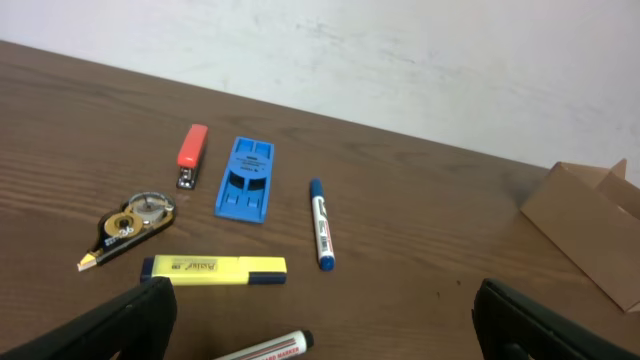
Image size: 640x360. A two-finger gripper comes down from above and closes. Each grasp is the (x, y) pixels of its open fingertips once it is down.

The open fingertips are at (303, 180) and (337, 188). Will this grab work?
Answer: No

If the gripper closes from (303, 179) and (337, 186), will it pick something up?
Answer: No

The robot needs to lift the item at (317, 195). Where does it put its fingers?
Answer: [[303, 220], [332, 224]]

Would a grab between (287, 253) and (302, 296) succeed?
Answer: No

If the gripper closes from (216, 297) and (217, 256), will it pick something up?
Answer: Yes

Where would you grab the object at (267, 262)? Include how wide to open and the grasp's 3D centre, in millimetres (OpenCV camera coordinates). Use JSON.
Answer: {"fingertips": [[216, 245], [235, 311]], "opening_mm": 69, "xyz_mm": [-84, 82, 279]}

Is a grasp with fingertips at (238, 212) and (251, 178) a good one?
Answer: No

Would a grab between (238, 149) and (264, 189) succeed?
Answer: No

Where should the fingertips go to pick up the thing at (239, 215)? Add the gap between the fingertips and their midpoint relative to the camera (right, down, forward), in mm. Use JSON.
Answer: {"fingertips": [[218, 173], [277, 185]], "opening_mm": 71, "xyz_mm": [-89, -1, 389]}

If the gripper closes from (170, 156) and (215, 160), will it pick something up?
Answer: Yes

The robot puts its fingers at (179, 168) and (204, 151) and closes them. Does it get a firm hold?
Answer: No

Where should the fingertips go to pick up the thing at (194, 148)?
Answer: [[175, 156], [210, 161]]

